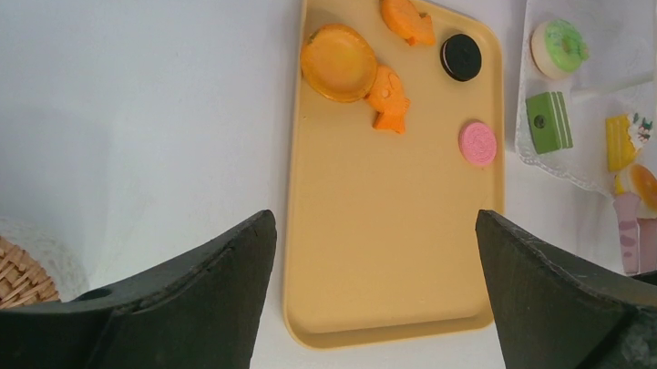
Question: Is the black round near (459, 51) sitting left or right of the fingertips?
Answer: right

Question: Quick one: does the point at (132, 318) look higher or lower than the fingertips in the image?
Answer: lower

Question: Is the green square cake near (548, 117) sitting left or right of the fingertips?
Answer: right

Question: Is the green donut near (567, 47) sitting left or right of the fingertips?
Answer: right

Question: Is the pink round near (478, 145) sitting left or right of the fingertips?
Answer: right

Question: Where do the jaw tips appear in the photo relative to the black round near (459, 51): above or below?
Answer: below

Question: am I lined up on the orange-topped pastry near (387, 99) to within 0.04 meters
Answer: nope

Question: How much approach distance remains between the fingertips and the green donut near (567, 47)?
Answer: 31.9 centimeters

